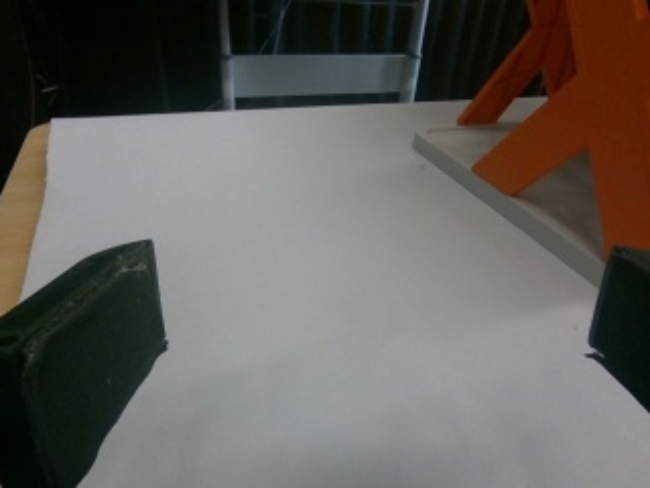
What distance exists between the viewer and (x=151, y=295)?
0.292 feet

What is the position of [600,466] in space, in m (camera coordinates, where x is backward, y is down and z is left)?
(-0.136, 0.070, -0.087)

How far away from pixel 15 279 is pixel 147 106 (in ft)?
5.664

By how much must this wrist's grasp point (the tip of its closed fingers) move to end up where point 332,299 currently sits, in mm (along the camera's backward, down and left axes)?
(-82, 17, 9)

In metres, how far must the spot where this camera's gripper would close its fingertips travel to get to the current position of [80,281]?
0.066

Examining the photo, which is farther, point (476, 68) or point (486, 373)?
point (476, 68)

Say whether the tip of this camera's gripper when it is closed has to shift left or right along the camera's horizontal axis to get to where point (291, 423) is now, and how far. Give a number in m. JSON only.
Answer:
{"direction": "left", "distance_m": 0.023}

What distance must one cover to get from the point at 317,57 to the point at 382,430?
1784 millimetres

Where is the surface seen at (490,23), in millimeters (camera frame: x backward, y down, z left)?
(-2642, -1340, -1008)

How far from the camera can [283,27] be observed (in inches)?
84.52

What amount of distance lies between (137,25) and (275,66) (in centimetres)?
51.5

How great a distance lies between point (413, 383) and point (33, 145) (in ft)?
1.172

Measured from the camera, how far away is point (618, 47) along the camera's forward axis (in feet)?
0.606

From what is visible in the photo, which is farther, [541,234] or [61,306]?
[541,234]

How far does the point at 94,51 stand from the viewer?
5.343 ft

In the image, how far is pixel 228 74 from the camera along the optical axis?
5.511 ft

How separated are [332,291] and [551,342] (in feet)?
0.311

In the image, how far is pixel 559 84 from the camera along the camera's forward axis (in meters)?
0.360

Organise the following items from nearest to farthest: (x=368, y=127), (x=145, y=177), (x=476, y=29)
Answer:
(x=145, y=177), (x=368, y=127), (x=476, y=29)

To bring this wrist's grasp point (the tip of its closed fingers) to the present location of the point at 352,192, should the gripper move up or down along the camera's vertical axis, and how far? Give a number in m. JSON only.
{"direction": "up", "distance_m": 0.040}

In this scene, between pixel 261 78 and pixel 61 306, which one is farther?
pixel 261 78

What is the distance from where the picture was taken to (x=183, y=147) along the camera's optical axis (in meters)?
0.321

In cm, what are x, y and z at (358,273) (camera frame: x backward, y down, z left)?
(-21.2, 1.4, -1.6)

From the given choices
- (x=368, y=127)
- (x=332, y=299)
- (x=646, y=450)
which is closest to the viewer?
(x=646, y=450)

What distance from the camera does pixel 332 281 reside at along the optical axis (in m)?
0.206

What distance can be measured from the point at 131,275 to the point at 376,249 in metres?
0.161

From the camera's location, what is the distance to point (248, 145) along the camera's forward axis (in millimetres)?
333
